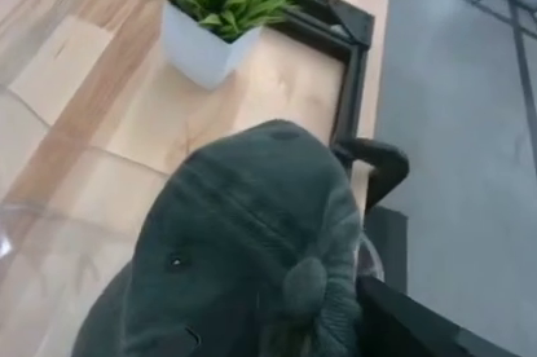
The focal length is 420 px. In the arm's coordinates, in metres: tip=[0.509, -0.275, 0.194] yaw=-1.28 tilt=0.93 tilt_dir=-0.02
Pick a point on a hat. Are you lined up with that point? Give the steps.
Hat: pixel (254, 223)
Where the gripper would land, going straight down: (308, 287)
Error right in the image ≈ -0.015 m
Error up in the image ≈ 0.017 m
Image right, in the arm's axes = (cos(yaw), sin(yaw)) = (cos(-1.28), sin(-1.28)) = (0.287, -0.958)
Image up, in the arm's axes = (-sin(yaw), cos(yaw)) = (0.958, 0.287)
Move = error right × image right + error up × image up = -0.015 × (0.287, -0.958) + 0.017 × (0.958, 0.287) = (0.012, 0.019) m
Goal = tip + move = (0.509, -0.275) + (0.012, 0.019) = (0.521, -0.256) m
Distance to move = √(0.012² + 0.019²) = 0.022 m
Lined up (within 0.02 m)? 0.022 ≥ 0.02, so no
